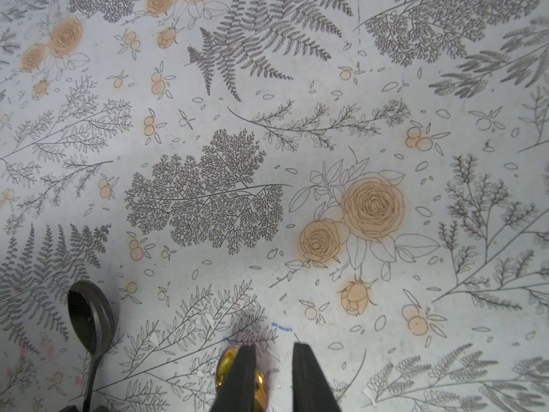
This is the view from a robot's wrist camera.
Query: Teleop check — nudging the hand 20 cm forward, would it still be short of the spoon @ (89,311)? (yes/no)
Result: No.
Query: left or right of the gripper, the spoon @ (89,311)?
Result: Left.
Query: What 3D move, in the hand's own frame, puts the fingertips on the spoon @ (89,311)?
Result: Left 13.2 cm, then down 6.0 cm, then forward 7.5 cm.
